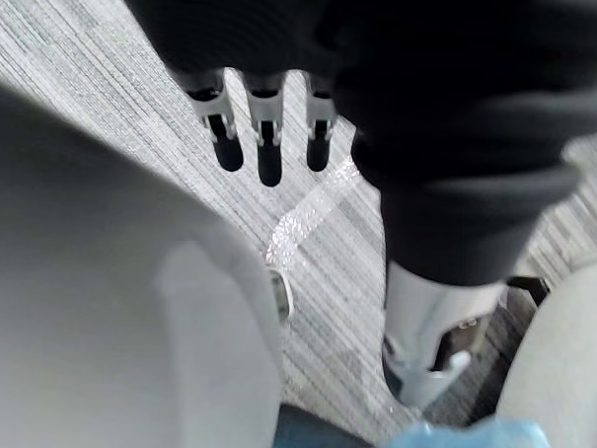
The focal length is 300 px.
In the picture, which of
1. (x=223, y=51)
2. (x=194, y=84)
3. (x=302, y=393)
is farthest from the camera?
(x=302, y=393)

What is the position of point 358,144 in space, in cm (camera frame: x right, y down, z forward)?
(1.2, -1.6, 6.2)

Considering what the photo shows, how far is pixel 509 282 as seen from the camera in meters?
0.662

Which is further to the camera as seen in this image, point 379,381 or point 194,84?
point 379,381

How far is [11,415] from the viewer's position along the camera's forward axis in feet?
0.359

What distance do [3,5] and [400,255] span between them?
2.225 ft

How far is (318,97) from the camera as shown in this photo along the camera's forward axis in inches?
5.05

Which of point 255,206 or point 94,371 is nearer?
point 94,371

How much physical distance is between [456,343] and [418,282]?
0.016 meters

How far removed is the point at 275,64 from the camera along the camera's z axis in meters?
0.069

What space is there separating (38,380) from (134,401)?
3.9 centimetres

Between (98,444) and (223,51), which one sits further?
(98,444)

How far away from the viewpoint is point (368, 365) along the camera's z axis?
507 millimetres

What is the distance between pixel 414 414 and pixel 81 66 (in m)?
0.784

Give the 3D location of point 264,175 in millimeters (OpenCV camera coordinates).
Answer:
(-20, -29, 177)

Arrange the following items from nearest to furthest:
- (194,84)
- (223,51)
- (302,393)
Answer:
(223,51) → (194,84) → (302,393)

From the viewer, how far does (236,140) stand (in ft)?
0.546

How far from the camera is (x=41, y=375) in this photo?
120 mm

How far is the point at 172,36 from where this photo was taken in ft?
0.230

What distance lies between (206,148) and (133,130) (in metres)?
0.107

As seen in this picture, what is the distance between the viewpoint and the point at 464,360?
6.6 cm

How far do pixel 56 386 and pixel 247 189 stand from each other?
0.412 metres

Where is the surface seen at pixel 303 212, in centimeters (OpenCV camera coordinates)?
(0.9, -2.1, 54.3)
